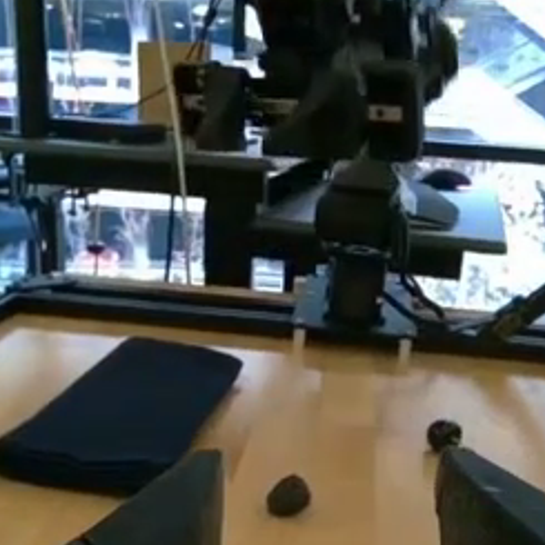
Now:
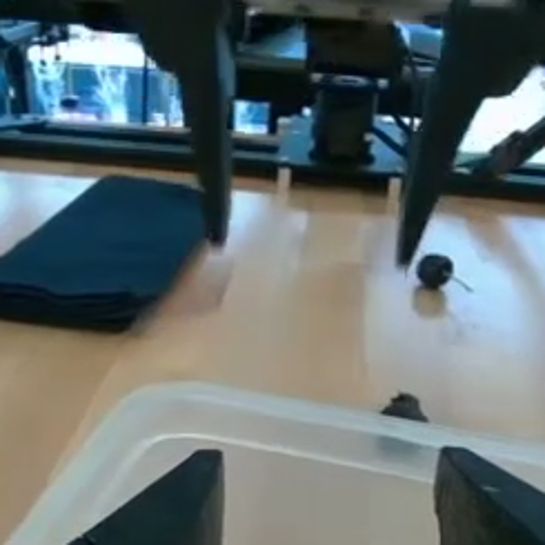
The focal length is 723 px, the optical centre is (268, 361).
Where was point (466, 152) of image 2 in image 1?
[472, 314]
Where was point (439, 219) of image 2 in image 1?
[448, 380]
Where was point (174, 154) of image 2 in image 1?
[195, 315]
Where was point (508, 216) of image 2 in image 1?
[515, 377]
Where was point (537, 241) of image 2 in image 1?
[544, 403]
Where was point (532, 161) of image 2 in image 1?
[536, 323]
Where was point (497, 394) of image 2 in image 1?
out of view
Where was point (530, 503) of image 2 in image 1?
on the gripper
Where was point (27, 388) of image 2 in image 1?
out of view
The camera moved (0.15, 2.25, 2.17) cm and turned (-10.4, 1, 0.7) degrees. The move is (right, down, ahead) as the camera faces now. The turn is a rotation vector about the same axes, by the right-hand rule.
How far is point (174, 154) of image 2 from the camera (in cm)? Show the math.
Match in image 1: (195, 315)
Lens distortion: small
Without the rotation = (195, 315) rotated by (10.4, -1, -0.7) degrees = (179, 181)
Shift in y = 181 - 154 = 27 px
Pixels from centre = 181 - 361 = -180 px
Depth = (focal length × move down - pixels from centre × move ahead) / shift = (723 × 2.25 - (-180) × 2.17) / 27 = (1626.75 - (-390.6)) / 27 = 2017.35 / 27 = 74.7 cm
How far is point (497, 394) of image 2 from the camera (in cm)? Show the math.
Match in image 1: out of view, so can't triangulate
Estimated depth ≈ 41.5 cm
